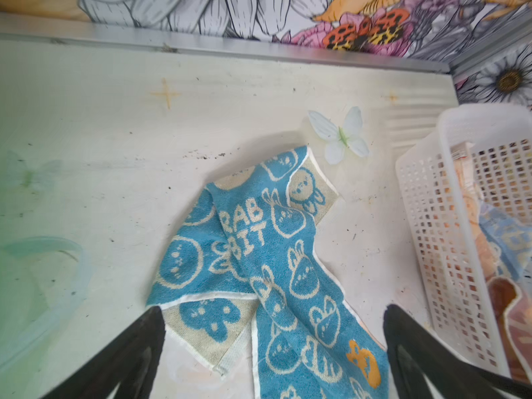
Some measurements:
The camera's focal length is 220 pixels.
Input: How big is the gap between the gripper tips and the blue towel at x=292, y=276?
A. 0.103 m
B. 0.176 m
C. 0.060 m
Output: B
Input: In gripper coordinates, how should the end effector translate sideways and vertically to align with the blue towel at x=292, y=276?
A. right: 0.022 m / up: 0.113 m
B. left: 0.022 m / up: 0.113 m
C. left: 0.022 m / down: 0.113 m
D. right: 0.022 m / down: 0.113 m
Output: D
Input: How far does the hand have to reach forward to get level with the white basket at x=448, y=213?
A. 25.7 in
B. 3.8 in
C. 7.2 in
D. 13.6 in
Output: C
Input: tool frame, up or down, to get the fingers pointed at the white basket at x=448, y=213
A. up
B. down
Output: B
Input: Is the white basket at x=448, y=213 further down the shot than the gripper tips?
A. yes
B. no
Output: B
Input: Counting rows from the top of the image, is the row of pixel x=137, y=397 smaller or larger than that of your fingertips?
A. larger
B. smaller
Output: A
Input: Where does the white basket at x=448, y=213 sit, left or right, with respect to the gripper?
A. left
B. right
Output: B
